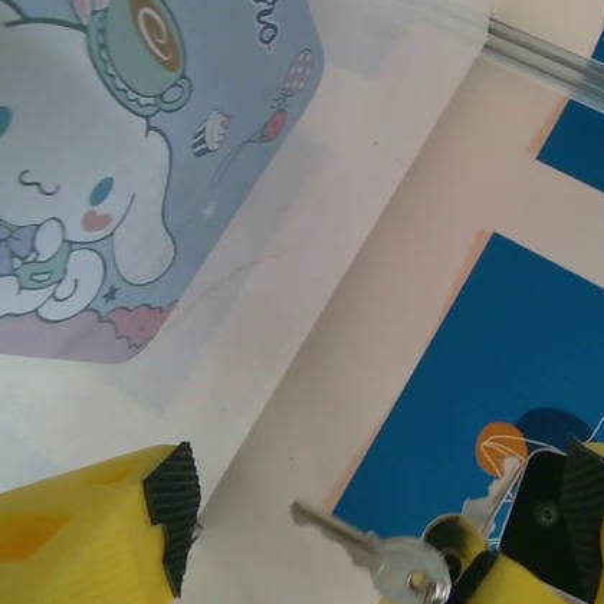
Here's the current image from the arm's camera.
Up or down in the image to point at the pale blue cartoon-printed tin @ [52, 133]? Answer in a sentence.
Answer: Move the hand up.
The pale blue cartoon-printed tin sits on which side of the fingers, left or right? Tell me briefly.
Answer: Confirmed: left.
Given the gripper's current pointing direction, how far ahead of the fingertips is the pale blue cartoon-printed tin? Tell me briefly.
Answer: 1.8 inches.
